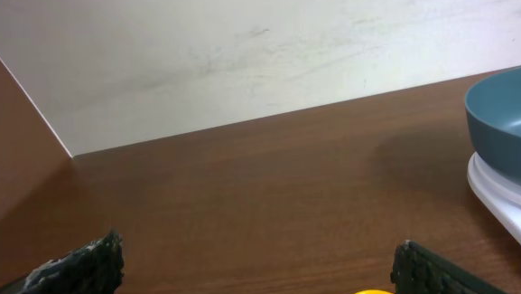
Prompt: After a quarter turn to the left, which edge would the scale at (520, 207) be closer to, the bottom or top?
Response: top

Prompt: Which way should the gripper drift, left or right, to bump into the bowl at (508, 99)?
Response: right

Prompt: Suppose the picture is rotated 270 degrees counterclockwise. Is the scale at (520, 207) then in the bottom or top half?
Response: bottom

